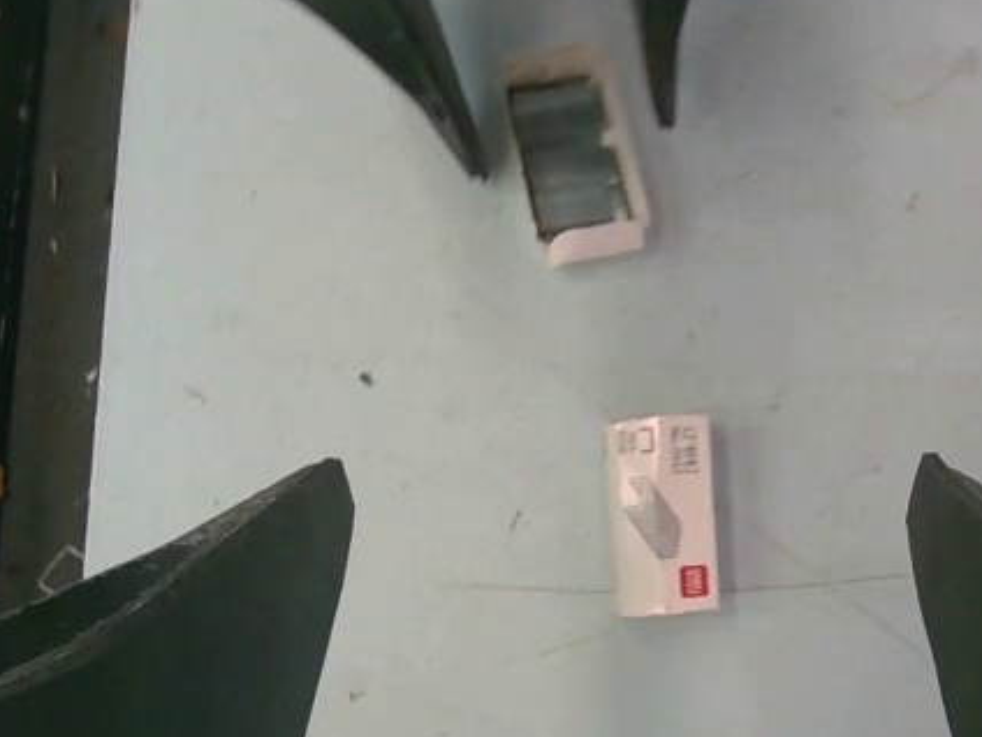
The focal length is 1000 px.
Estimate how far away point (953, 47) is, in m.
0.341
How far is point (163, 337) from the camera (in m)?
0.275
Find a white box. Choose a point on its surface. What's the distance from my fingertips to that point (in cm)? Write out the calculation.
Where the fingertips would meet: at (625, 489), depth ≈ 14.9 cm
White box: at (665, 573), depth ≈ 27.0 cm
Ahead = object depth - fingertip depth = 27.0 - 14.9 = 12.1 cm
Right of the fingertips ≈ 1.0 cm
Down from the fingertips ≈ 3.6 cm
Straight-line distance = sqrt(ahead^2 + right^2 + down^2) = sqrt(12.1^2 + 1.0^2 + 3.6^2) = 12.7 cm
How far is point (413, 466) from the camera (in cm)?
28.3
